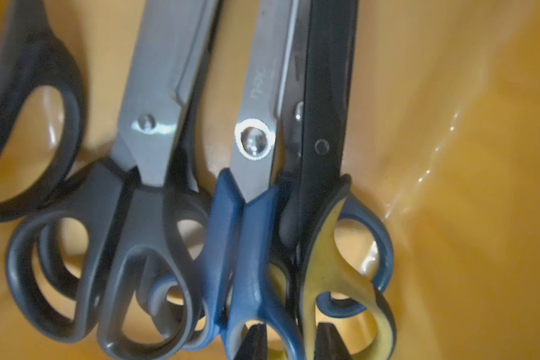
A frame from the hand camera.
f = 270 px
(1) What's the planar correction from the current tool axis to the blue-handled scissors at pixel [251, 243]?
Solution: left by 1.5 cm, up by 3.0 cm
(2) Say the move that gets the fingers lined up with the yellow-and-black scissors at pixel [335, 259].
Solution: right by 1.3 cm, up by 2.0 cm
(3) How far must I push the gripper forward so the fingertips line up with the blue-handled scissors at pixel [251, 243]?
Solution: 0.6 cm
